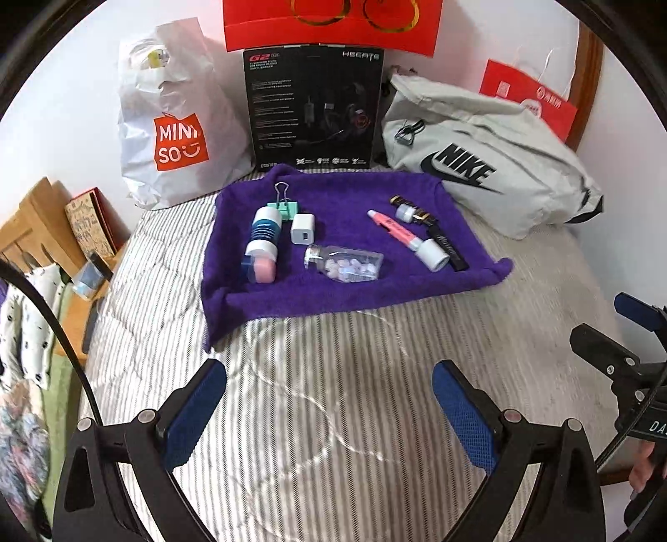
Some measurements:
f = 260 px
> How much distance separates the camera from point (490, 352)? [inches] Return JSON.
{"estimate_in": 9.6}
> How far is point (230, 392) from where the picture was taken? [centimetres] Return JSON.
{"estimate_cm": 22.1}
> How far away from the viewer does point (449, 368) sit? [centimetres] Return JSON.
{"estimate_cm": 9.9}
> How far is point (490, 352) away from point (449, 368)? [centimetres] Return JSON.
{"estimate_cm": 19.9}
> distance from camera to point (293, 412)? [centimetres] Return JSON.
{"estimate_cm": 21.3}
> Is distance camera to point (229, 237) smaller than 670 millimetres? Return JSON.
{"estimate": true}
